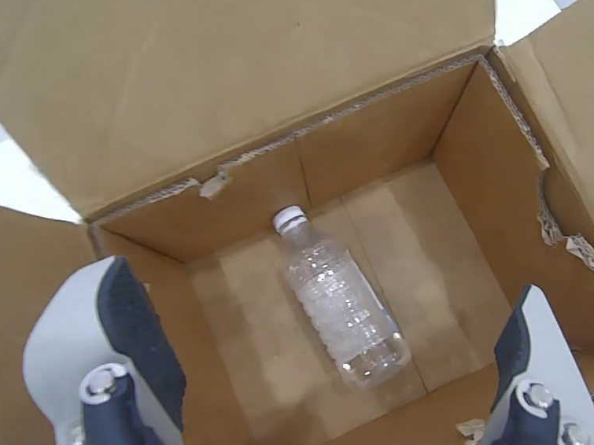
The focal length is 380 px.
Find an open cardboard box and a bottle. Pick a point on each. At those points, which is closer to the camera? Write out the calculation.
Open cardboard box: at (215, 49), depth ≈ 21.1 cm
Bottle: at (344, 314), depth ≈ 35.0 cm
Compare the depths: 21.1 < 35.0
Closer: open cardboard box
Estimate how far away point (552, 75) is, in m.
0.241
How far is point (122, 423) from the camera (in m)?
0.075
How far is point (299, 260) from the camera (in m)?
0.363
